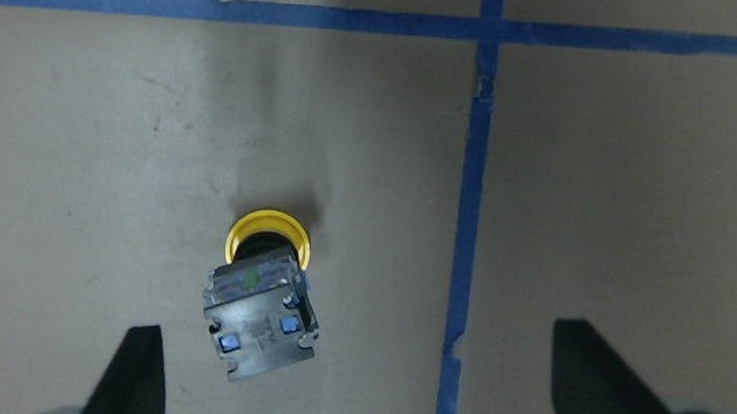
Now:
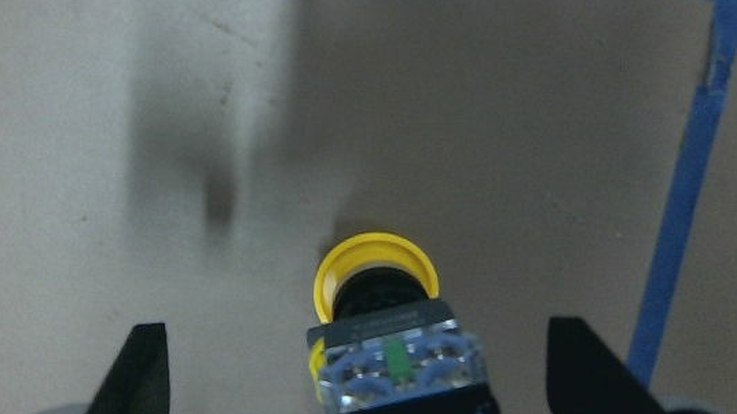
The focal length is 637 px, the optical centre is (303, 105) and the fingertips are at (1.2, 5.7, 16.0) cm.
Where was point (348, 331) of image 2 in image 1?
[228, 268]
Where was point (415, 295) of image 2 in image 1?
[276, 245]
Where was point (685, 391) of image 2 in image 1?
[494, 313]
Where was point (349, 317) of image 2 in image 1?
[236, 260]
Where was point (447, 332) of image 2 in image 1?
[282, 261]
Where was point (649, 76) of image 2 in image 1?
[438, 93]
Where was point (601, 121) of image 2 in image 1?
[409, 125]
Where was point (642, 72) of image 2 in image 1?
[433, 90]
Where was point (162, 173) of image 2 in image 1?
[119, 180]
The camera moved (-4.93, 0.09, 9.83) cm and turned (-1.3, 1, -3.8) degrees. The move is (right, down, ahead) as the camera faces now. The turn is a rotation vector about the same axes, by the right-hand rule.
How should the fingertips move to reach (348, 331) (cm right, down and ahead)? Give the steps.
In image 1: (228, 268)
Lens distortion: small
Corrected for the turn = (228, 268) rotated by (1.3, -1, 3.8) degrees = (207, 247)
Shift in x = 207 - 348 = -141 px
Pixels from centre = 207 - 303 = -96 px
Depth = (focal length * move right - pixels from centre * move ahead) / shift = (637 * (-4.93) - (-96) * 9.83) / (-141) = (-3140.41 - (-943.68)) / (-141) = -2196.73 / (-141) = 15.6 cm
Right of the camera = (x - centre x) * depth / focal length = (348 - 303) * 15.6 / 637 = 1.1 cm
Down from the camera = (y - centre y) * depth / focal length = (331 - 105) * 15.6 / 637 = 5.5 cm
From the fingertips = (right, down, depth) - fingertips = (1.1, 5.5, 15.6) - (1.2, 5.7, 16.0) = (-0.1, -0.2, -0.4) cm
Would the fingertips close on that exact spot? yes
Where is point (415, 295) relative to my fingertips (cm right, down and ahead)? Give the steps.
In image 1: (276, 245)
Lens distortion: small
Corrected for the turn = (276, 245) rotated by (1.3, -1, 3.8) degrees = (256, 228)
Shift in x = 256 - 415 = -159 px
Pixels from centre = 256 - 303 = -47 px
Depth = (focal length * move right - pixels from centre * move ahead) / shift = (637 * (-4.93) - (-47) * 9.83) / (-159) = (-3140.41 - (-462.01)) / (-159) = -2678.4 / (-159) = 16.8 cm
Right of the camera = (x - centre x) * depth / focal length = (415 - 303) * 16.8 / 637 = 3.0 cm
Down from the camera = (y - centre y) * depth / focal length = (295 - 105) * 16.8 / 637 = 5.0 cm
From the fingertips = (right, down, depth) - fingertips = (3.0, 5.0, 16.8) - (1.2, 5.7, 16.0) = (1.8, -0.7, 0.8) cm
Would the fingertips close on that exact spot? maybe
